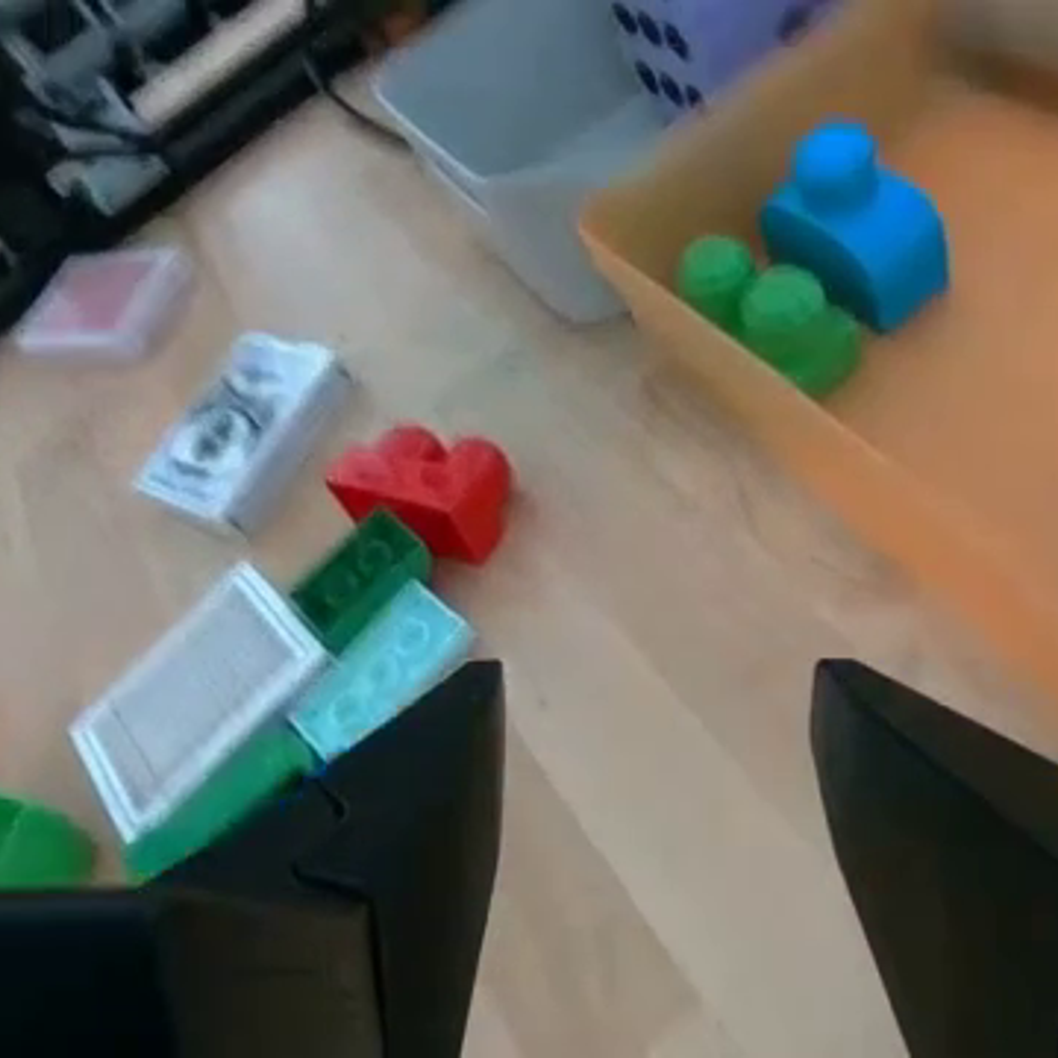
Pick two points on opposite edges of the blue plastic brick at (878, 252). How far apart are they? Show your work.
Physical size ≈ 6.7 cm
Endpoints: (791, 161), (927, 303)
Size in pixels = √((927 - 791)² + (303 - 161)²) = 197 px
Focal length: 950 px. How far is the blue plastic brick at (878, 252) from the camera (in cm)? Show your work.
Depth = focal length · physical size / size in pixels = 950 · 6.7 / 197 = 32.3 cm
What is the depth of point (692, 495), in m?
0.32
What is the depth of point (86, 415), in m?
0.50
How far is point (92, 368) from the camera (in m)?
0.52
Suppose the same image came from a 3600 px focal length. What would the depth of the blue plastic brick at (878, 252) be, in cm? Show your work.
Depth = focal length · physical size / size in pixels = 3600 · 6.7 / 197 = 122.4 cm
